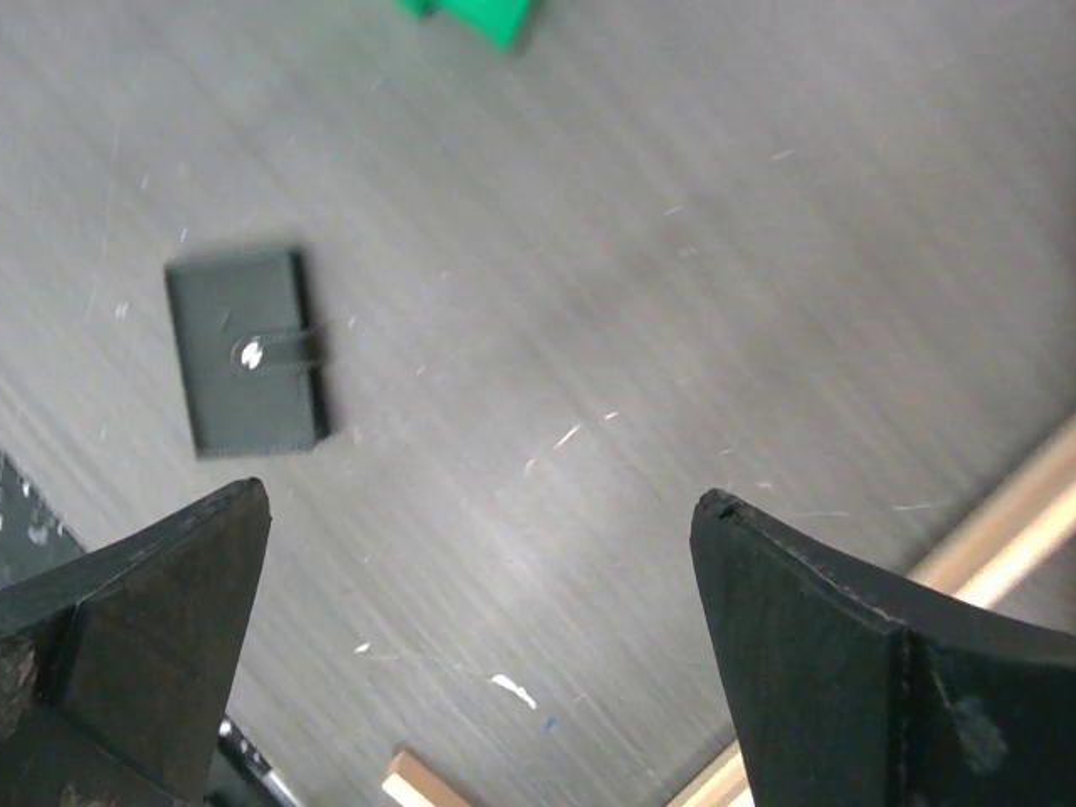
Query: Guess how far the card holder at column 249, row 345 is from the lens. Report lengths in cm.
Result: About 37.5 centimetres
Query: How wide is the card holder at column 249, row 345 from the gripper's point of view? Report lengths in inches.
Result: About 3.0 inches
